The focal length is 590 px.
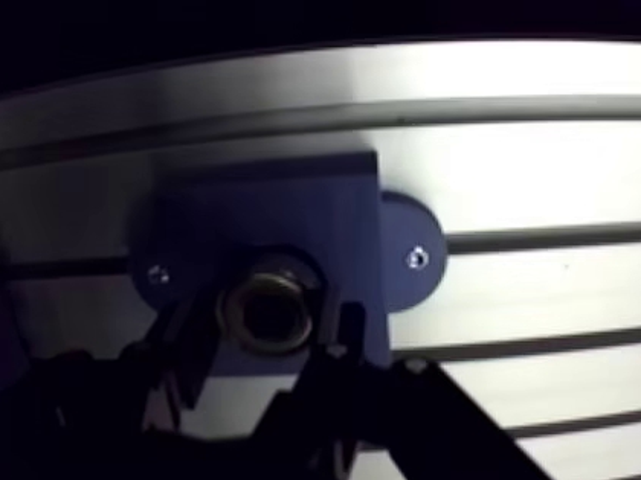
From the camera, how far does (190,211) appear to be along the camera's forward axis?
7.42 inches

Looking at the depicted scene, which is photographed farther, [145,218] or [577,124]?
[145,218]

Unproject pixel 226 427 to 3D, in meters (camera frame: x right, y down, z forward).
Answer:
(-0.044, 0.086, 0.258)

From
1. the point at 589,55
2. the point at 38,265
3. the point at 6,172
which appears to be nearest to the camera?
the point at 589,55

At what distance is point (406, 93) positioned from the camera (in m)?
0.190

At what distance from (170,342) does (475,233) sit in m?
0.124

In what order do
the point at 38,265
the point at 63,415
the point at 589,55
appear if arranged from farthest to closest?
the point at 38,265 > the point at 589,55 > the point at 63,415

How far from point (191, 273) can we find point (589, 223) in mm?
146

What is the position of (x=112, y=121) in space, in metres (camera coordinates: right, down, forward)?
(-0.076, -0.043, 0.201)

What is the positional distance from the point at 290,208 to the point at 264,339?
0.042m

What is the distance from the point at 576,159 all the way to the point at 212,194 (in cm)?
12.7

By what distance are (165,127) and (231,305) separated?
0.244 ft

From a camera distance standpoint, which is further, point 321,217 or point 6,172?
point 6,172

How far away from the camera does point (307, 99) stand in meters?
0.193

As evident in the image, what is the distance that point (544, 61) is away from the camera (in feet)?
0.595

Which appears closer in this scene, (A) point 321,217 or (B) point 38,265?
(A) point 321,217

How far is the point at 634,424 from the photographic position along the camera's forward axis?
24.6 cm

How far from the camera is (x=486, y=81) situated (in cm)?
18.6

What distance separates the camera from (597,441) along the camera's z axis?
25.1 cm

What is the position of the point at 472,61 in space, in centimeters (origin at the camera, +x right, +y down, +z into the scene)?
(5.0, -6.0, 18.4)

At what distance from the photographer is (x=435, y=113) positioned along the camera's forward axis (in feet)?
0.648

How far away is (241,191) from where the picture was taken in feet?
0.602

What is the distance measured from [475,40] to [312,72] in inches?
2.18
